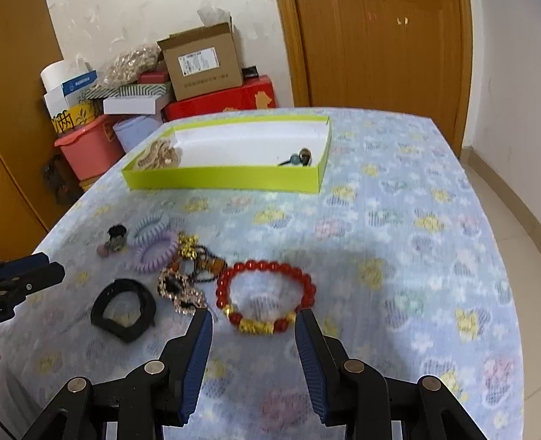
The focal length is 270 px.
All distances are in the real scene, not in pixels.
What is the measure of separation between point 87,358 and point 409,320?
0.256 metres

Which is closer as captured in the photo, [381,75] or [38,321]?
[38,321]

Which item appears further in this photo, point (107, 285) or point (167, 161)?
point (167, 161)

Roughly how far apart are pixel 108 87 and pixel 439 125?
1438mm

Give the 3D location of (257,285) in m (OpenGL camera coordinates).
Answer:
(-0.010, -0.051, -0.203)

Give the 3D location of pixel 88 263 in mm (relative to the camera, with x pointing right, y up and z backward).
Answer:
(-207, -44, -250)

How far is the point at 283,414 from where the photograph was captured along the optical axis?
126 millimetres

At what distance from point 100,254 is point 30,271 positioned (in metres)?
0.107

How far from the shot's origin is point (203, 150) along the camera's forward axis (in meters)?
0.404

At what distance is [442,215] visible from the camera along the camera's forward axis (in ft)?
0.761

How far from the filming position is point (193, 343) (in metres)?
0.085

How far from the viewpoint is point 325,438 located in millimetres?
111

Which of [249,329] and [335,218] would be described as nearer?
[249,329]

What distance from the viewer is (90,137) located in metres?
0.761

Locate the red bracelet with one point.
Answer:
(266, 296)

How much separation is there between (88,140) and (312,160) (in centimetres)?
85.2

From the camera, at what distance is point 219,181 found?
30.4 centimetres

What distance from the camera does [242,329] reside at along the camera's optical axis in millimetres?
170
